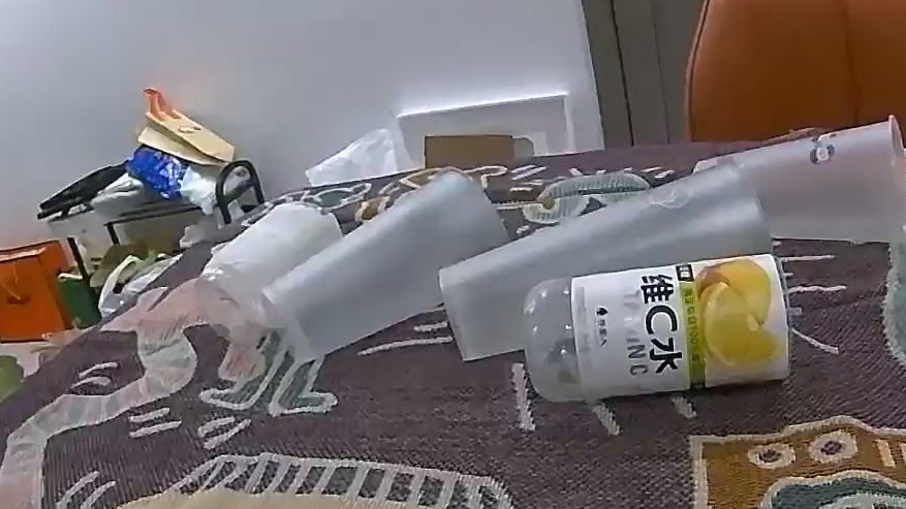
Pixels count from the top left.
Seen from in front of a backlit sign showing this photo, does the cup appear to the right or left of the labelled bottle @ (707, 323)? Answer: left
Seen from the camera, does reaching the cup from its left put the hand between the labelled bottle @ (707, 323) and the cup? Answer: no
Would the cup take up less of the picture if it were relocated to the labelled bottle @ (707, 323)'s position? Answer: no
Which statement about distance from the camera is true: the cup is nearer or the labelled bottle @ (707, 323) is nearer? Answer: the labelled bottle is nearer
